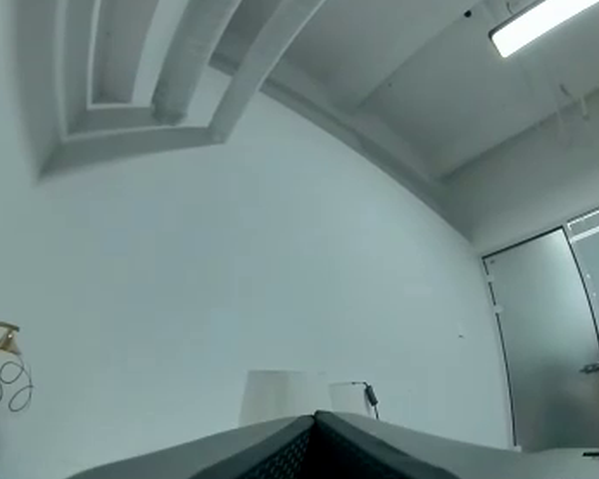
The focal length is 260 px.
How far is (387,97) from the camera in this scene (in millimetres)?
2458

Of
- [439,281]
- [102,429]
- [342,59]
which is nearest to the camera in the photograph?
[102,429]

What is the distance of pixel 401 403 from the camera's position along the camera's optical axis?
99.5 centimetres

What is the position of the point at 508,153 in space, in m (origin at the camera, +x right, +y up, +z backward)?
(2.403, 1.115, -2.523)

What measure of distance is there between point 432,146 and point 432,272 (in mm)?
1876

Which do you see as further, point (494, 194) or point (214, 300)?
point (494, 194)

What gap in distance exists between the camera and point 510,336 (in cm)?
194.4

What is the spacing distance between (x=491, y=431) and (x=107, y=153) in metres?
2.778

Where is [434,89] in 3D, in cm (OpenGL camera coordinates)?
(129.5, 155.2, -230.2)

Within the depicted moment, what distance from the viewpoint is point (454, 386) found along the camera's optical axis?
4.224 feet

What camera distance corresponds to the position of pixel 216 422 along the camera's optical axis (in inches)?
24.06

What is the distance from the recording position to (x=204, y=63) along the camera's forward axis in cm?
85.4

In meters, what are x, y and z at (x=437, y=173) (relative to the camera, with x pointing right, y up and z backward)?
(1.738, 0.889, -3.087)

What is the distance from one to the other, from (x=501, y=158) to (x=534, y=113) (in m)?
0.650

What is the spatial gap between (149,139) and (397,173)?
212.4 centimetres

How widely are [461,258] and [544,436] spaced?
6.105ft

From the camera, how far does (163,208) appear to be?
0.831m

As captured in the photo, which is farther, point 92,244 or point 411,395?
point 411,395

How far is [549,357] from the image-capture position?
158.5cm

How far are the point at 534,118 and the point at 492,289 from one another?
2.038 meters

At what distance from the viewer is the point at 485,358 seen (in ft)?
5.542

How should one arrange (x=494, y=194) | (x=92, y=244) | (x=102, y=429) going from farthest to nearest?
(x=494, y=194), (x=92, y=244), (x=102, y=429)

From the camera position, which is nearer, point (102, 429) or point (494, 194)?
point (102, 429)
